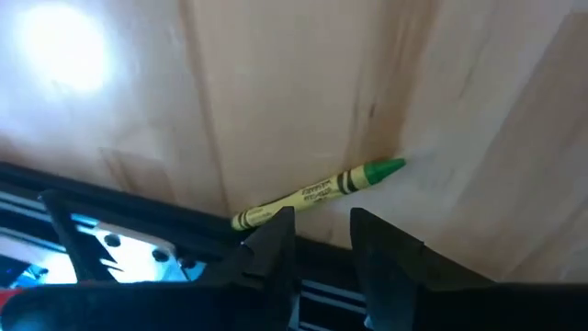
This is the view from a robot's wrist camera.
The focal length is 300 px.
Question: Depth estimate for the point at column 506, row 247, please. Roughly is fine.
Answer: 13 centimetres.

Question: How far away does the point at column 449, row 150 sit from the point where this was shot? Roughly is fine.
Answer: 10 centimetres.

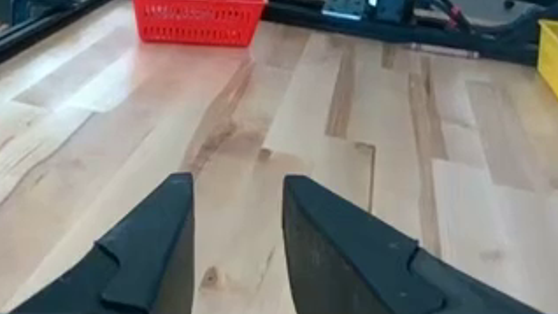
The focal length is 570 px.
Question: Depth estimate for the point at column 418, row 32, please. Roughly is fine.
Answer: 71 centimetres.

Question: How far away does the point at column 302, row 113 sit from the point where this was shot? Roughly is fine.
Answer: 52 centimetres.

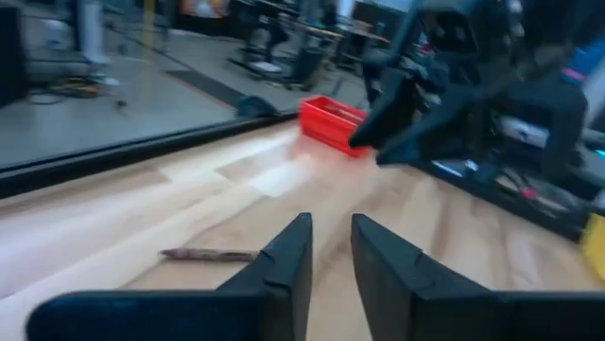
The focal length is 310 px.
Question: Depth estimate for the point at column 157, row 253, please. Roughly is fine.
Answer: 24 centimetres.

Question: How far away does the point at column 17, row 33 sit from the point where this was shot? Roughly is fine.
Answer: 190 centimetres.

